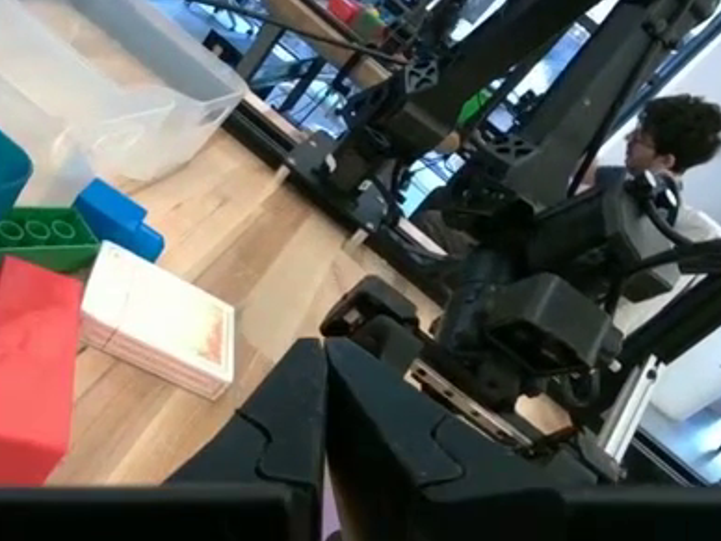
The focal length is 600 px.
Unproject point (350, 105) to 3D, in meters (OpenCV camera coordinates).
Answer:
(-0.013, -0.179, 0.652)

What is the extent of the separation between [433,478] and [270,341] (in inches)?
14.09

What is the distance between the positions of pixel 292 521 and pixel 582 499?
1.7cm

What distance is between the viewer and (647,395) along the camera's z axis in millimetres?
656

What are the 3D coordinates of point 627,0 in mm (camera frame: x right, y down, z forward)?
(180, -185, 437)

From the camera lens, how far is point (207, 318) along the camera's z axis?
1.136ft

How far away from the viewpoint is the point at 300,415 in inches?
2.92

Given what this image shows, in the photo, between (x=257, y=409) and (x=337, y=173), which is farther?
(x=337, y=173)

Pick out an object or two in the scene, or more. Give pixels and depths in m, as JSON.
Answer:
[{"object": "red brick", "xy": [2, 365], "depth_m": 0.215}, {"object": "small blue brick", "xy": [117, 218], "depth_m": 0.338}, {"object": "white card", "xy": [160, 316], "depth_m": 0.318}, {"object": "green brick", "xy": [43, 237], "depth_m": 0.293}]

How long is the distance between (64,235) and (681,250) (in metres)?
0.354

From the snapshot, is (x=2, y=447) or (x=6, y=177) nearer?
(x=2, y=447)

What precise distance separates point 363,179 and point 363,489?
590 millimetres

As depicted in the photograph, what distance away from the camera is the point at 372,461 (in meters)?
0.074

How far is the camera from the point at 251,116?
0.694 meters

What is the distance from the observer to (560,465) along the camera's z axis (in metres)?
0.347

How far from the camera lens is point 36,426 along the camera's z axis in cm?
20.6

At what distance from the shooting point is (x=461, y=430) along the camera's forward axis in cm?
7.3

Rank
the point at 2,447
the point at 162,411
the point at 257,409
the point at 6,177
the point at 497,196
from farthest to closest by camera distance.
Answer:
the point at 497,196 → the point at 162,411 → the point at 6,177 → the point at 2,447 → the point at 257,409
